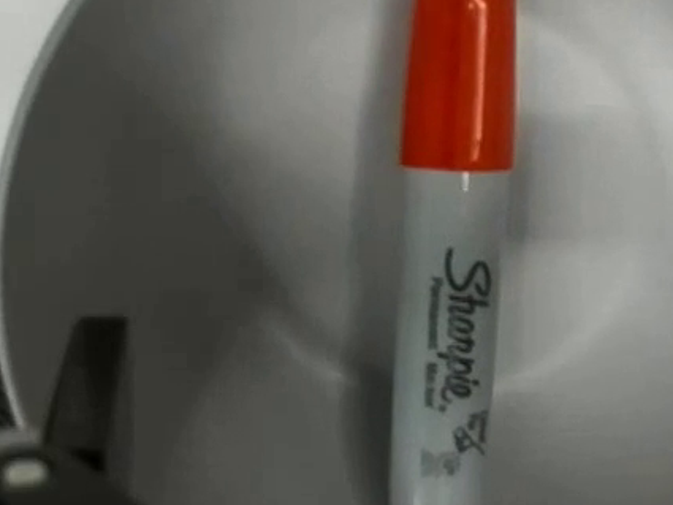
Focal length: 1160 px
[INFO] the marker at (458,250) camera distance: 23.3 centimeters.
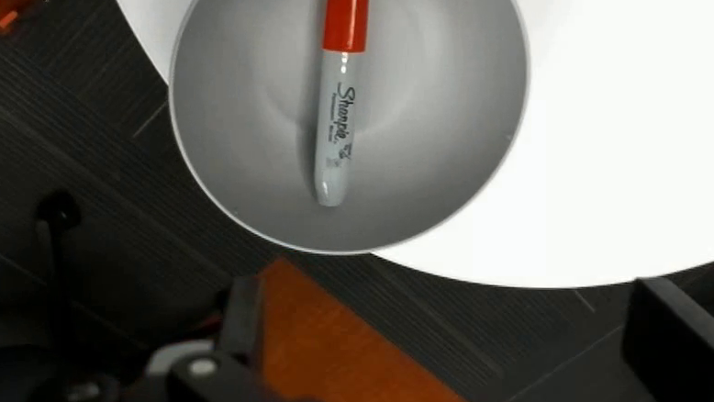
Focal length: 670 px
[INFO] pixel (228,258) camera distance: 130.1 centimeters.
